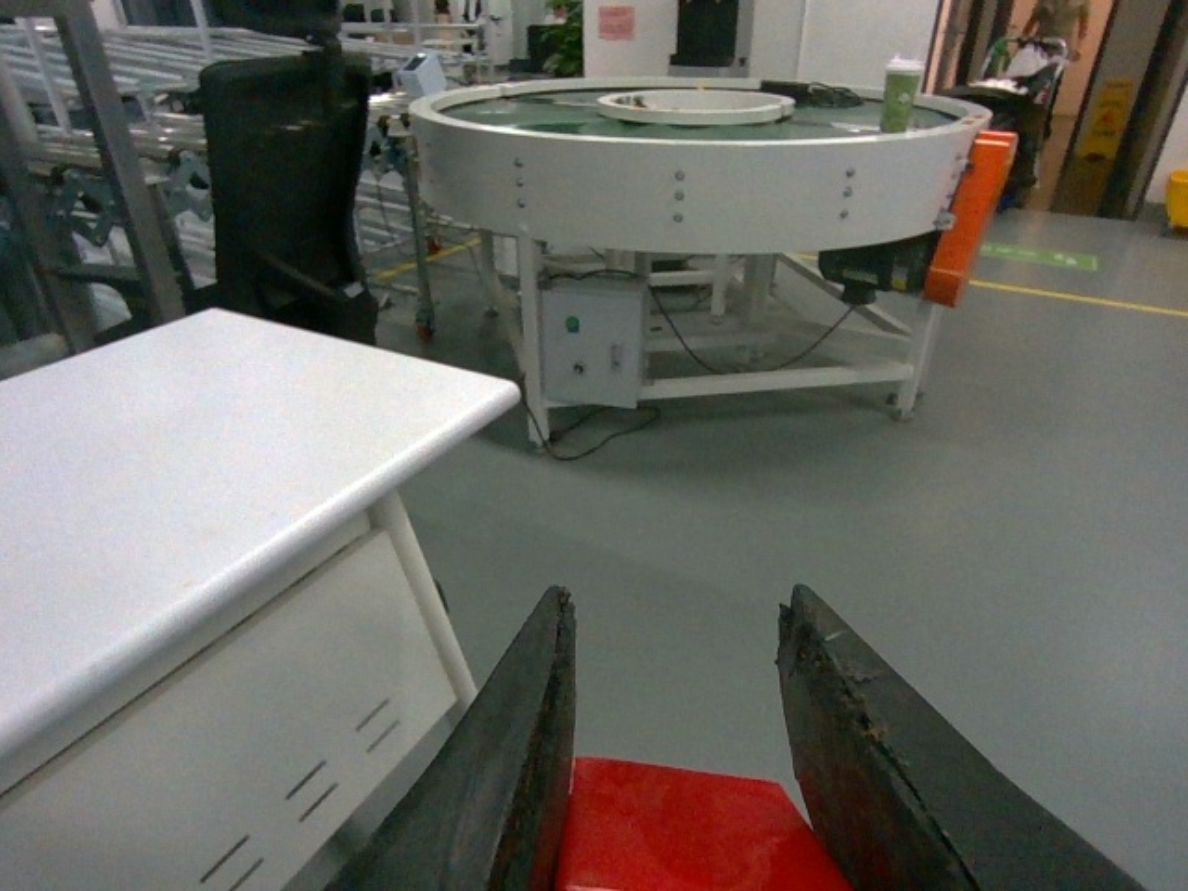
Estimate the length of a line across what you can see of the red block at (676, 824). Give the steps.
Physical span ≈ 2.6 cm
Edge pixels: (565, 824), (808, 824)
Apparent span = 808 − 565 = 243 px
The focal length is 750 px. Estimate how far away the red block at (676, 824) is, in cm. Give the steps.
Depth = focal length × physical span / apparent span = 750 × 2.6 / 243 = 8.0 cm
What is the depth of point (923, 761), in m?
0.068
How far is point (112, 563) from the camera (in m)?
0.517
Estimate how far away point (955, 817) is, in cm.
6.4
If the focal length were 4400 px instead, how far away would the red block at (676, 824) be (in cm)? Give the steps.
Depth = focal length × physical span / apparent span = 4400 × 2.6 / 243 = 47.1 cm
